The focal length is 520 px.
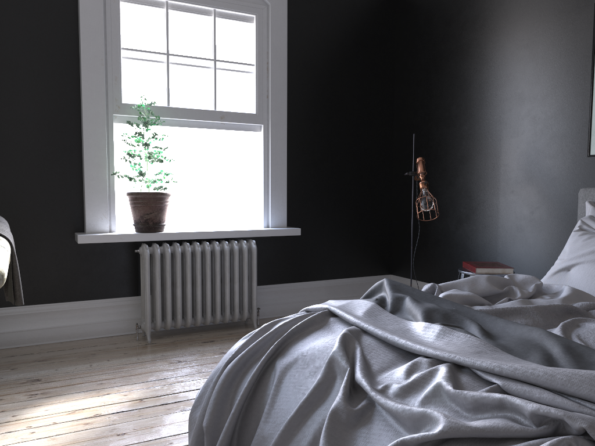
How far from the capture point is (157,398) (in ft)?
10.3

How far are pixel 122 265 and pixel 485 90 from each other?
3.57 metres

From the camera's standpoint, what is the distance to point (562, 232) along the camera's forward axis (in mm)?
3968

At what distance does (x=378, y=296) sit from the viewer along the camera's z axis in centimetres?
257

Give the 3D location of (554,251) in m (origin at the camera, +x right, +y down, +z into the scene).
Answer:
(2.01, 0.14, 4.03)

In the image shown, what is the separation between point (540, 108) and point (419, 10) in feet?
6.27

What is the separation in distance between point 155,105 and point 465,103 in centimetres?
282

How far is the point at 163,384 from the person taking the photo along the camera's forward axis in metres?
3.37

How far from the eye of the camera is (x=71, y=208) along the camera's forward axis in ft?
14.1

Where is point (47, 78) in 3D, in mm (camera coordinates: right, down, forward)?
(-2013, -1253, 4156)

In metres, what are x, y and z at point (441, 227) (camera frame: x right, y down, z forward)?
(1.43, -0.05, 5.14)

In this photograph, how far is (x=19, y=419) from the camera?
2837 mm

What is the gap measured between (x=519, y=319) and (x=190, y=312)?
289 cm

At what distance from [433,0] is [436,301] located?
388cm

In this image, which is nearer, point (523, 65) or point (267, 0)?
point (523, 65)

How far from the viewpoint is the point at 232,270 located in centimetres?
470

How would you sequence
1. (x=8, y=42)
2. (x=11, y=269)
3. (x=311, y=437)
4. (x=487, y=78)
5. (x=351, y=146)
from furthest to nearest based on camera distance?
(x=351, y=146) > (x=487, y=78) > (x=8, y=42) > (x=11, y=269) > (x=311, y=437)

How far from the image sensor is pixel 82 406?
3.02m

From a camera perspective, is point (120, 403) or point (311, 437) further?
point (120, 403)

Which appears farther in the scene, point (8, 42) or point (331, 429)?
point (8, 42)

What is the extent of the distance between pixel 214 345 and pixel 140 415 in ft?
4.40

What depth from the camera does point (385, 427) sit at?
156 cm

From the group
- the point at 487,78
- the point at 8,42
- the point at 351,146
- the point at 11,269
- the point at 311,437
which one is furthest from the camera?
the point at 351,146
